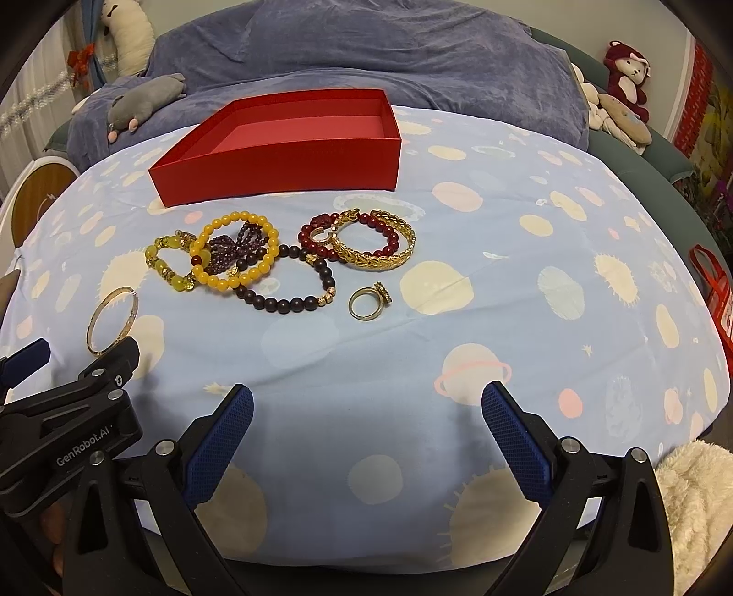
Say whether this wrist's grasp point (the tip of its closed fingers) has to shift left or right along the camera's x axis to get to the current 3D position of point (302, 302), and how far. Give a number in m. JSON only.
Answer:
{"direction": "left", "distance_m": 0.039}

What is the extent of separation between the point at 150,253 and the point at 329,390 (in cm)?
19.3

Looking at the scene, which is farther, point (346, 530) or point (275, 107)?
point (275, 107)

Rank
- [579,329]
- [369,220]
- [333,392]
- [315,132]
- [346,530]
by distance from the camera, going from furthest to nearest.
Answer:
[315,132], [369,220], [579,329], [333,392], [346,530]

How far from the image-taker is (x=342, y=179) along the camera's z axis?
226mm

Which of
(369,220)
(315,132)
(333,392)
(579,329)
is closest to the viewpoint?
(333,392)

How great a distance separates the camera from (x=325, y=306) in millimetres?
165

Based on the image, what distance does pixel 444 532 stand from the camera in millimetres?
95

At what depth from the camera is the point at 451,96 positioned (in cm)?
72.7

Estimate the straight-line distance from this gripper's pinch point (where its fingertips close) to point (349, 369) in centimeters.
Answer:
1.8

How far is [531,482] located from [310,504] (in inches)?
3.59

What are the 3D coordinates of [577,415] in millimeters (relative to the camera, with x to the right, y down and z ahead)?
(123, 62, 124)

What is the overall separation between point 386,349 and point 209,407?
0.100m

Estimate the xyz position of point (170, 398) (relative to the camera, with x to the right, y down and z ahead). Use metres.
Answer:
(-0.111, 0.050, 0.126)

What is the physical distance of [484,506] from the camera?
10.1 cm

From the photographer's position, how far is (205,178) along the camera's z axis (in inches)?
8.24

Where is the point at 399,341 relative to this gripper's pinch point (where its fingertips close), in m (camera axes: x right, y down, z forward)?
(0.016, -0.019, 0.023)

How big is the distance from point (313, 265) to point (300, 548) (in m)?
0.163

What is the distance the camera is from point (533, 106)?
2.446ft

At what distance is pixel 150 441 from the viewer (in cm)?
10.9

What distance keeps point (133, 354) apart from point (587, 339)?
0.940ft

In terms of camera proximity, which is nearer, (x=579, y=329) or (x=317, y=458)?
(x=317, y=458)

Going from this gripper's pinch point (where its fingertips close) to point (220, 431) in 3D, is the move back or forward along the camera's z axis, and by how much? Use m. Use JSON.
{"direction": "back", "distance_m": 0.048}

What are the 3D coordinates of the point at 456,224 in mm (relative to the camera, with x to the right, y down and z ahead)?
(71, -68, 213)

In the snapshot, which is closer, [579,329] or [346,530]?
[346,530]

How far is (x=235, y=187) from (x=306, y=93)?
0.792 feet

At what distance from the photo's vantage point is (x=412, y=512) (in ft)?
0.334
